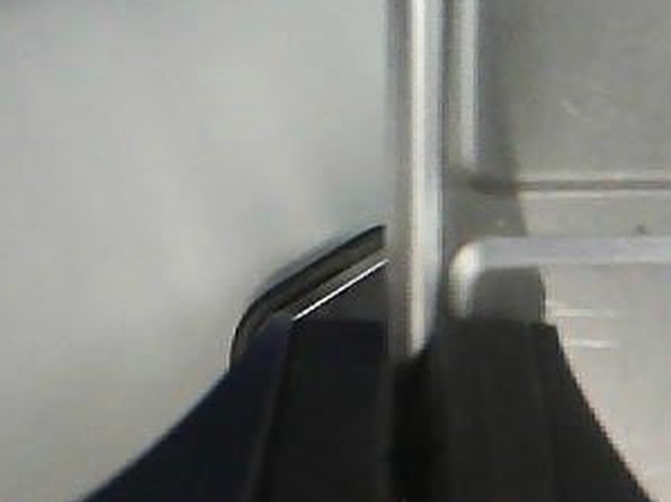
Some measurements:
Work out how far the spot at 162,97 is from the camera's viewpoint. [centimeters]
Looks like 94.8 centimeters.
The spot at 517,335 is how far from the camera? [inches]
The camera is 4.1 inches from the spot at 517,335.
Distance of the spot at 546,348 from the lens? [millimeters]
That's 104 millimeters.
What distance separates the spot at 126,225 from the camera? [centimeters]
I'd say 97.4 centimeters.
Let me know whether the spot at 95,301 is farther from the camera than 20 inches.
Yes
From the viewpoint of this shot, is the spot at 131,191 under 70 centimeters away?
No
